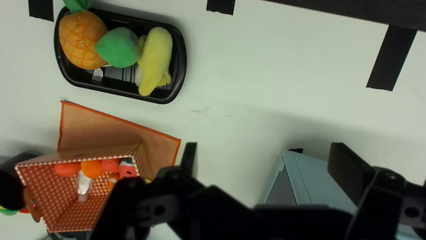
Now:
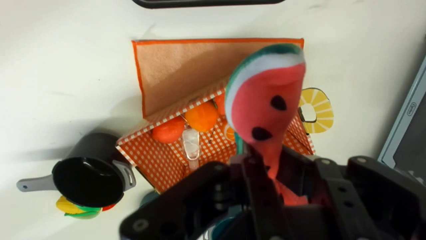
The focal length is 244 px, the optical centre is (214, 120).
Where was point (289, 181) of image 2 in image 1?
on the gripper
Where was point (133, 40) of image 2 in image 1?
[62, 100]
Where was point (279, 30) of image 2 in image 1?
[164, 123]
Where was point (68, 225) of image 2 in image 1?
out of view
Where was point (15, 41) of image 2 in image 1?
out of view
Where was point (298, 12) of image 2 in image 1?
[179, 116]
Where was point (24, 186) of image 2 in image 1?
out of view
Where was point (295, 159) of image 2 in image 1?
on the gripper
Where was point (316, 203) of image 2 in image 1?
on the gripper
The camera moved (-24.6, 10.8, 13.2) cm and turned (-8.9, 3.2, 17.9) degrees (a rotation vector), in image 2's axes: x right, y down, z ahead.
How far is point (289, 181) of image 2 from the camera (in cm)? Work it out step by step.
Match in image 1: it moves with the camera, so can't triangulate
Depth by eye ~ 13.1 cm
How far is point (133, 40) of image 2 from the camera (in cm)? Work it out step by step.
Match in image 1: (62, 100)
Lens distortion: small
Without the rotation = (62, 100) rotated by (8.9, -3.2, -17.9) degrees = (36, 113)
Disparity in x = 36 - 133 = -97 px
Pixels from centre = 36 - 214 = -178 px
Depth = (focal length * move right - pixels from centre * move ahead) / disparity = (244 * (-24.6) - (-178) * 13.2) / (-97) = (-6002.4 - (-2349.6)) / (-97) = -3652.8 / (-97) = 37.7 cm
